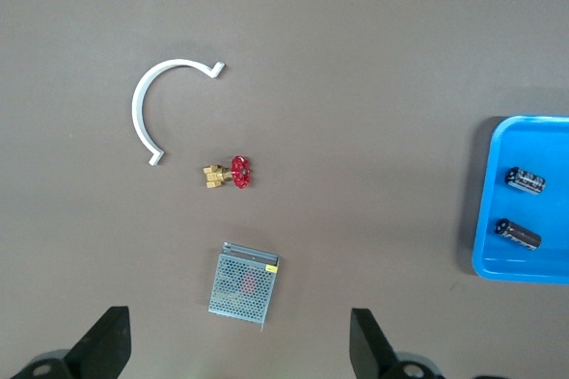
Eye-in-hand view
- Compute the left/right, up/down and forward/back components of the move to the red-handled brass valve, in the hand frame. [millimetres]
- Left 27 mm, then up 50 mm, then forward 423 mm.
